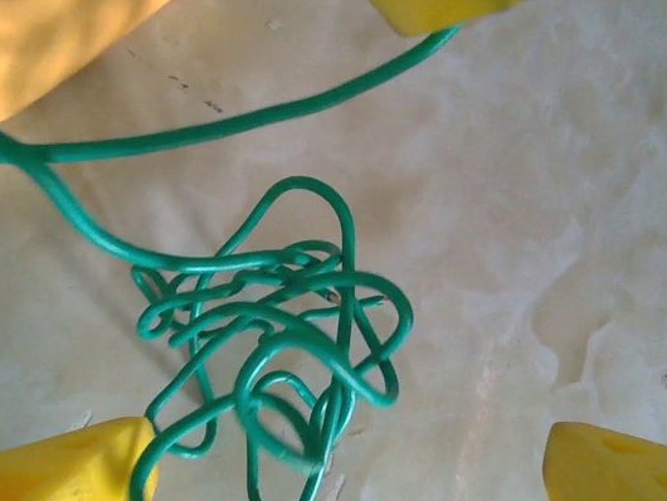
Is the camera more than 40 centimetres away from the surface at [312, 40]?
no
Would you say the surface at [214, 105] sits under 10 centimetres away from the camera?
no
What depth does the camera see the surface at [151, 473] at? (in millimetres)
Looks like 93 millimetres.
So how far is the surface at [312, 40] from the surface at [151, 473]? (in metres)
Looks like 0.152 metres.
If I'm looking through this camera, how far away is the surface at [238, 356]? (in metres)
0.150 metres from the camera.
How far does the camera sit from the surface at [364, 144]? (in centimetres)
That's 17.6 centimetres.
